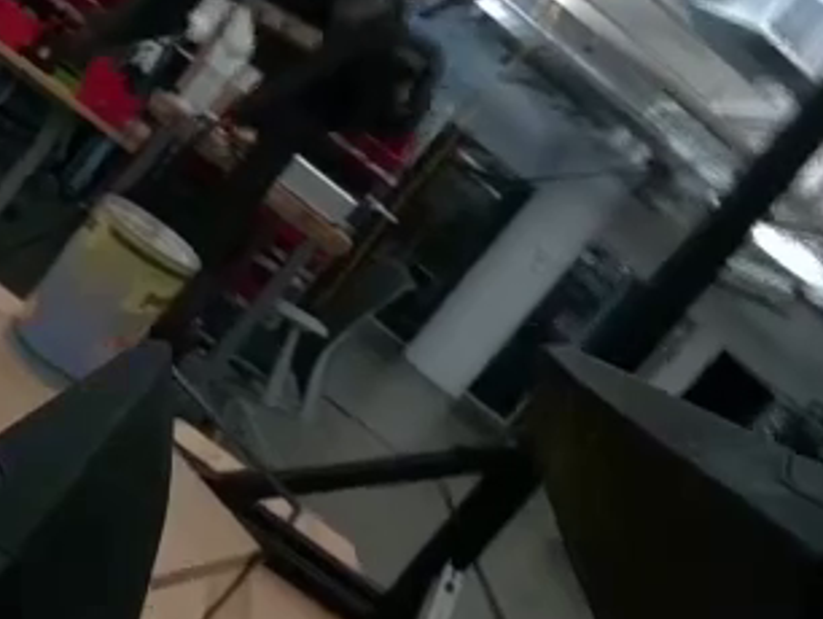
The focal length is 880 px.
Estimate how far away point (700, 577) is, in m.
0.072
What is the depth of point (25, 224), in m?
3.754
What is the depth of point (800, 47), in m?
3.831
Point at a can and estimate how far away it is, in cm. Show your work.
Position in the image: (103, 283)
Opposite edges: (49, 367), (159, 220)
Size in the image = sqrt((159 - 49)**2 + (367 - 220)**2) = 184 px
Real size ~ 10.0 cm
Distance = focal length * real size / size in the image = 880 * 10.0 / 184 = 47.8 cm
